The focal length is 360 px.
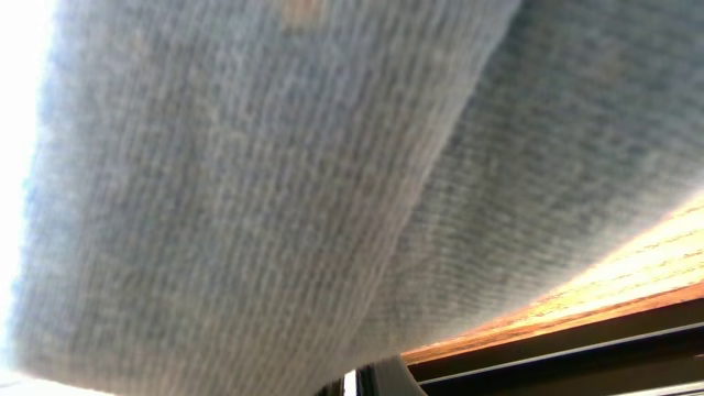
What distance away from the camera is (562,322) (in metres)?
0.10

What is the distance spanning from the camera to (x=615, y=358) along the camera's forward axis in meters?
0.10

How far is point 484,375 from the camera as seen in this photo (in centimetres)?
11.2

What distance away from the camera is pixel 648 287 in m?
0.09

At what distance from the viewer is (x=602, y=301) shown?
0.307 ft

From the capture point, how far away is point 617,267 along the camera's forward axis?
0.08 m

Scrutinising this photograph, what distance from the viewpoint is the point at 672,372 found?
0.311ft

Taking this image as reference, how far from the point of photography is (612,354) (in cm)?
10.3
